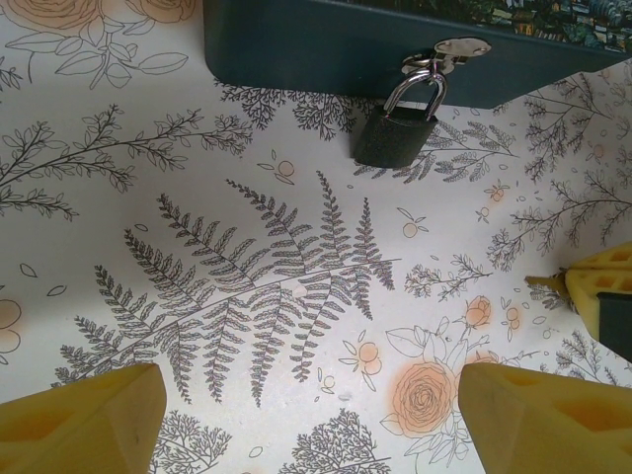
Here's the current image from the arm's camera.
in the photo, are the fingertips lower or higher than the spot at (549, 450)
Higher.
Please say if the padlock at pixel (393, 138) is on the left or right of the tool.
Right.
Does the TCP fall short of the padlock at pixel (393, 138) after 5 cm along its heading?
Yes.
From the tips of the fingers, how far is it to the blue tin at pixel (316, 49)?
11.4 cm.
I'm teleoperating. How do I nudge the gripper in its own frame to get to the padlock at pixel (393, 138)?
Right: 3.2 cm, up: 3.6 cm, forward: 10.9 cm.
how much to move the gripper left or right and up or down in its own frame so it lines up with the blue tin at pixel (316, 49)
Left: 0.3 cm, up: 7.3 cm.
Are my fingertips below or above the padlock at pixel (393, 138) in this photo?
Below.
